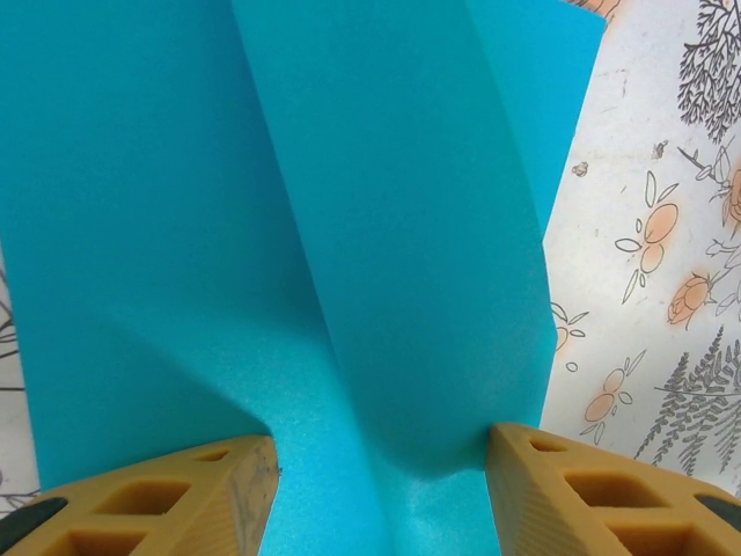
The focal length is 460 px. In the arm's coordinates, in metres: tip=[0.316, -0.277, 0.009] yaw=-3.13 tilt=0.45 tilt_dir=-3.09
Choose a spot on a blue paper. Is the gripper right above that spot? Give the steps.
Blue paper: at (181, 289)
Going straight down, the gripper lands at: (373, 446)
Gap right in the image ~ -0.030 m
Gap up in the image ~ 0.040 m
Image right, in the arm's axes = (cos(yaw), sin(yaw)) = (cos(-3.13), sin(-3.13)) = (-1.000, -0.012)
Image up, in the arm's axes = (-sin(yaw), cos(yaw)) = (0.012, -1.000)
Move = gap right * image right + gap up * image up = -0.030 * (-1.000, -0.012) + 0.040 * (0.012, -1.000) = (0.030, -0.040) m
New position = tip + move = (0.316, -0.277) + (0.030, -0.040) = (0.346, -0.317) m
Distance to move = sqrt(0.030**2 + (-0.040)**2) = 0.050 m
Lined up (within 0.02 m)? 0.050 >= 0.02, so no
